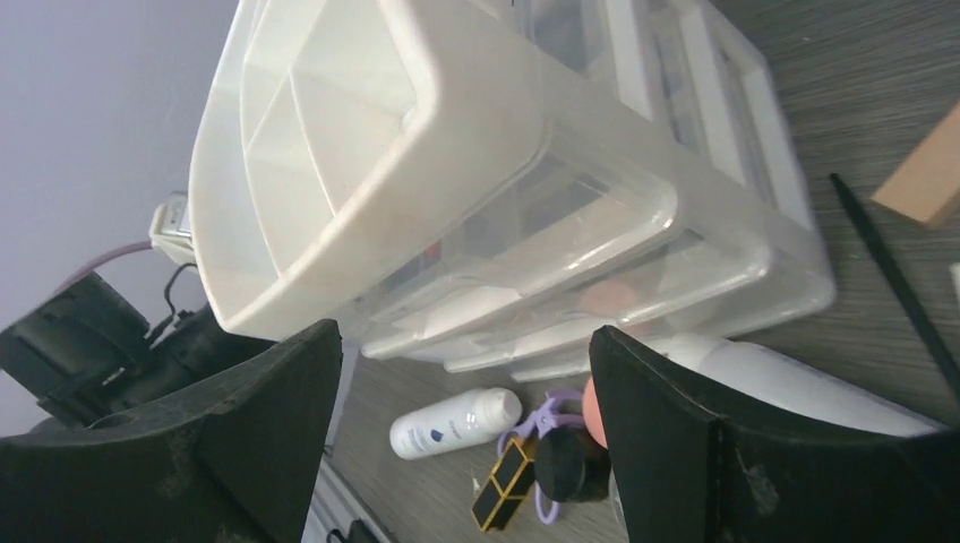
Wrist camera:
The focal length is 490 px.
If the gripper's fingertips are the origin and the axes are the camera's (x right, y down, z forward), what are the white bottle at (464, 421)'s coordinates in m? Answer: (-0.004, 0.095, 0.237)
